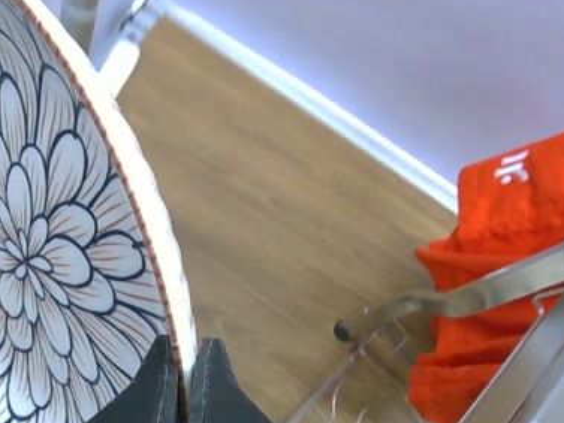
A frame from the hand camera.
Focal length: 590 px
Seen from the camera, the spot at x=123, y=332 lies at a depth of 17.5 centimeters.
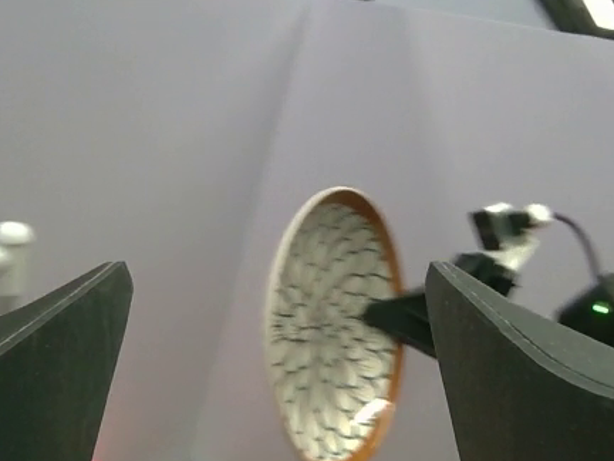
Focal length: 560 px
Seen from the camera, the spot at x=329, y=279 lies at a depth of 44.8 centimeters.
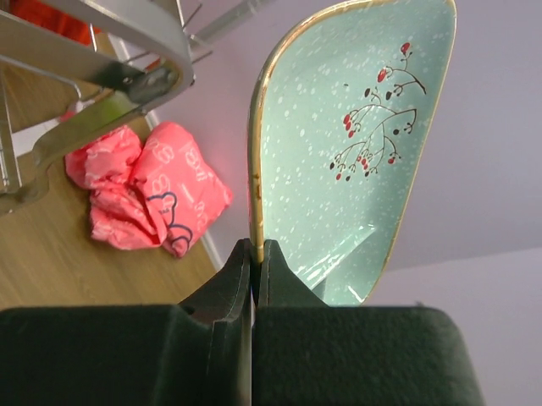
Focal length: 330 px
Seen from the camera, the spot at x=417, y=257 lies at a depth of 67.9 centimeters.
